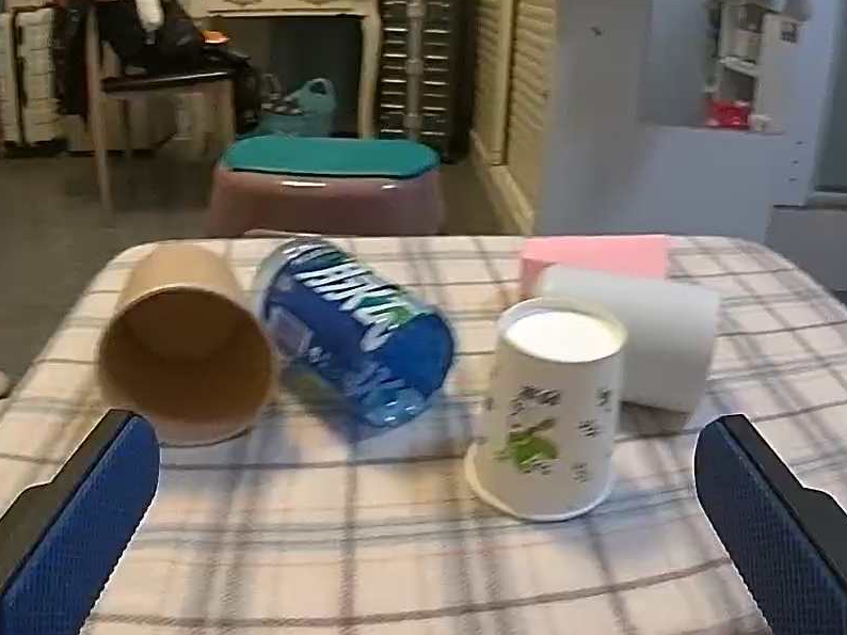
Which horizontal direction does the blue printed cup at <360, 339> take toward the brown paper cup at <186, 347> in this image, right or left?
left
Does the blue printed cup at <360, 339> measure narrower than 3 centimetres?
No.
